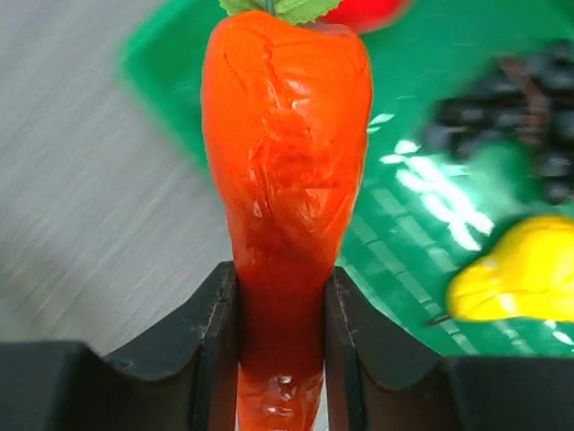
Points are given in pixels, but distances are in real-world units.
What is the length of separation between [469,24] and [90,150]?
0.897 feet

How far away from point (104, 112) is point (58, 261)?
0.11 metres

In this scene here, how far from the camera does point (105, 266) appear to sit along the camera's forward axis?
1.159 ft

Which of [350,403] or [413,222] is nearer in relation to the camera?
[350,403]

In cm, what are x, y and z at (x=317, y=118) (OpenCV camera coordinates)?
(0.6, -1.9, 9.6)

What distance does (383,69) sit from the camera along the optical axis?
0.33 metres

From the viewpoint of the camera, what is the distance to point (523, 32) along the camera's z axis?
12.45 inches

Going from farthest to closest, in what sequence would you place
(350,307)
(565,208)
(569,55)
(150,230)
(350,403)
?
(150,230) → (565,208) → (569,55) → (350,307) → (350,403)

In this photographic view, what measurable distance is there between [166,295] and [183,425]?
0.29 meters

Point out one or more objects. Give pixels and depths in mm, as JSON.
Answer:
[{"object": "wrinkled orange carrot", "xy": [283, 157], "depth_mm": 99}]

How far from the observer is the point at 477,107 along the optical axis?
29.0cm

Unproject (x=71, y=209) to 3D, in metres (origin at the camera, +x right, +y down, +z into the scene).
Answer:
(-0.155, -0.004, 0.357)

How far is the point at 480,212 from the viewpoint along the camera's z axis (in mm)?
317

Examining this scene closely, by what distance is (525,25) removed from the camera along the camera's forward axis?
31.6 cm

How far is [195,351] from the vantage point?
0.267 feet

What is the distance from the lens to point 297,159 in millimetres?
99

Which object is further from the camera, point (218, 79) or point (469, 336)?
point (469, 336)

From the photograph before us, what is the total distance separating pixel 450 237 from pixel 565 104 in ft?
0.34
